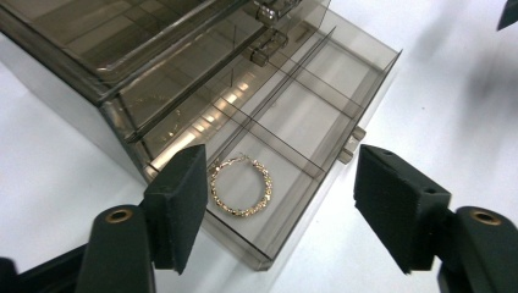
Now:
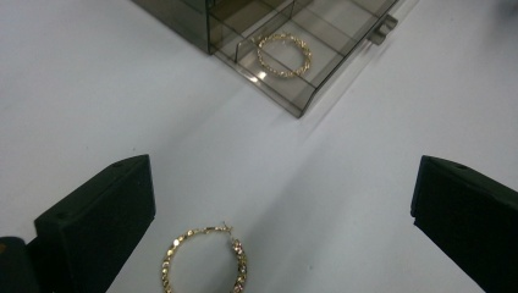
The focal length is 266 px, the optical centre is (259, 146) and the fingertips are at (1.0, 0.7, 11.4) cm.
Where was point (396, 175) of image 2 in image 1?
out of view
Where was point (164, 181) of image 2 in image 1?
out of view
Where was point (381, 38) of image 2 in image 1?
[349, 156]
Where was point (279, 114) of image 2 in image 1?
[234, 266]
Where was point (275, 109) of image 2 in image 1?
[231, 260]
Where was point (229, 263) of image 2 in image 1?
out of view
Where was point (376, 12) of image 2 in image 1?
[345, 109]
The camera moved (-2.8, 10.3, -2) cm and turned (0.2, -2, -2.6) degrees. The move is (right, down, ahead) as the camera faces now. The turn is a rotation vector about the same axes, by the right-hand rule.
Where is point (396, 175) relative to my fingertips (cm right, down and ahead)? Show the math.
In image 1: out of view, so can't triangulate
Estimated depth ≈ 18.4 cm
Right of the camera = (x - centre x) × depth / focal length = (396 - 259) × 18.4 / 266 = 9.5 cm
Down from the camera = (y - centre y) × depth / focal length = (175 - 146) × 18.4 / 266 = 2.0 cm
Offset = (right, down, depth) - fingertips = (9.5, 2.0, 18.4) - (1.0, 0.7, 11.4) = (8.5, 1.3, 7.0) cm
Between the fingers? no
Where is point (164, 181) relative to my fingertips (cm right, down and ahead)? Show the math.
In image 1: out of view, so can't triangulate
Estimated depth ≈ 16.2 cm
Right of the camera = (x - centre x) × depth / focal length = (164 - 259) × 16.2 / 266 = -5.8 cm
Down from the camera = (y - centre y) × depth / focal length = (181 - 146) × 16.2 / 266 = 2.1 cm
Offset = (right, down, depth) - fingertips = (-5.8, 2.1, 16.2) - (1.0, 0.7, 11.4) = (-6.8, 1.4, 4.8) cm
Between the fingers? no
